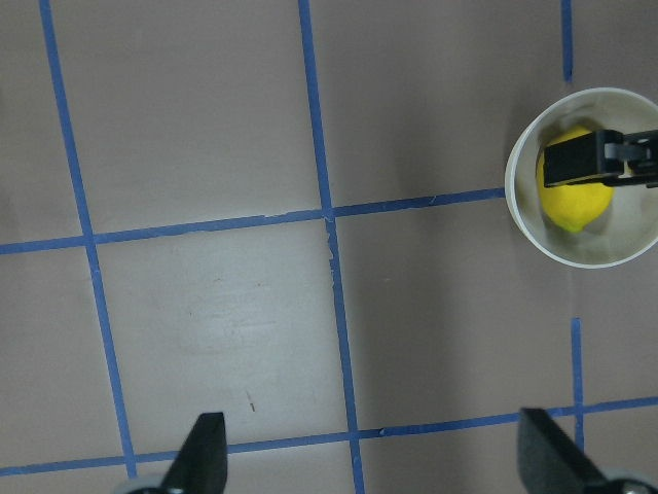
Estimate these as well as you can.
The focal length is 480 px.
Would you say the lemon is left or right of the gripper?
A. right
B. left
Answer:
A. right
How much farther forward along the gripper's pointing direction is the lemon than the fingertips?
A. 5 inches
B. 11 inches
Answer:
B. 11 inches
